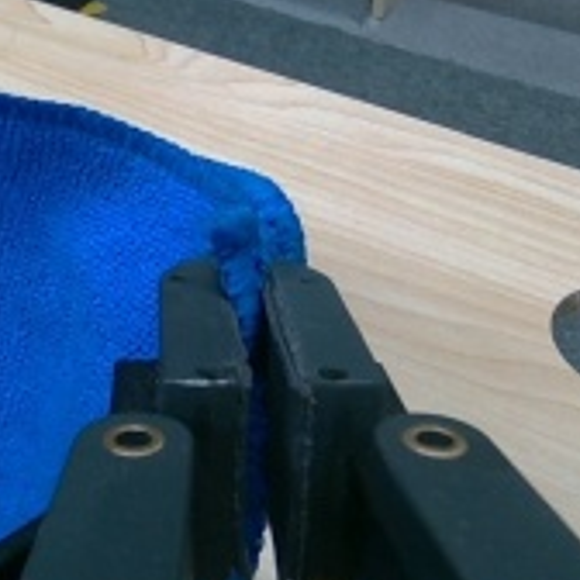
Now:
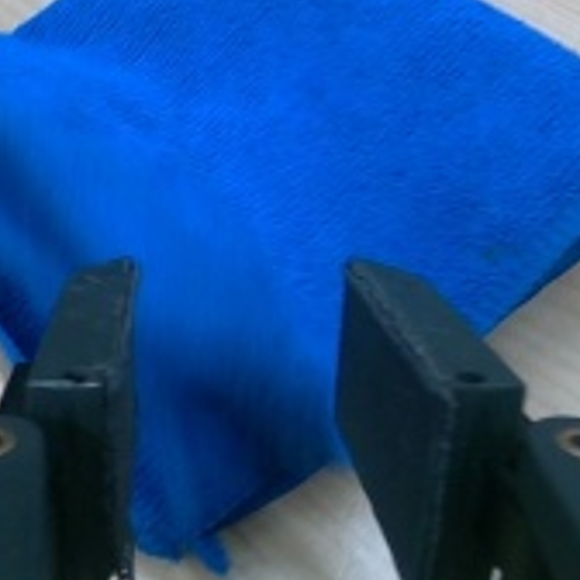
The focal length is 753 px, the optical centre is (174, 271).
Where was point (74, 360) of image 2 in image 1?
on the gripper
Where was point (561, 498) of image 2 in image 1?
on the gripper
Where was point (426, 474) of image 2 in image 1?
on the gripper
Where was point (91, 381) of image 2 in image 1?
on the gripper
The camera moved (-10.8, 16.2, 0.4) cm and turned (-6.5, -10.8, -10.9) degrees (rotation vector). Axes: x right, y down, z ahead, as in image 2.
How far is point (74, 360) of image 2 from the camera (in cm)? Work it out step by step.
Match in image 1: it moves with the camera, so can't triangulate
Depth by eye ≈ 7.6 cm
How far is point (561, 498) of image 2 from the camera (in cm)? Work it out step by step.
Match in image 1: it moves with the camera, so can't triangulate
Depth by eye ≈ 6.1 cm
